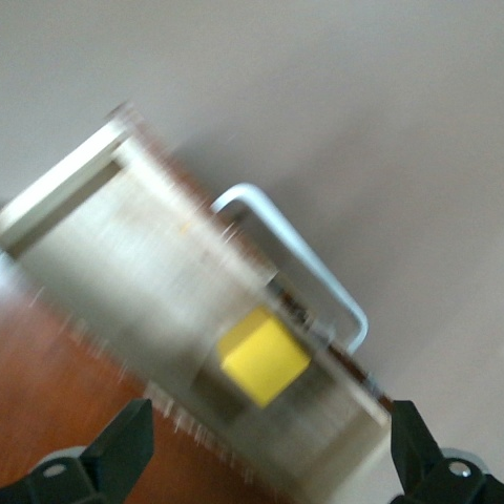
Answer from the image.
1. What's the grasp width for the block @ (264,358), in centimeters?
Approximately 5.4 centimeters.
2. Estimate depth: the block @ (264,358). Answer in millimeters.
It's about 297 millimeters away.
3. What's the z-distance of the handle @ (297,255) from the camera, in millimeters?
Approximately 475 millimeters.
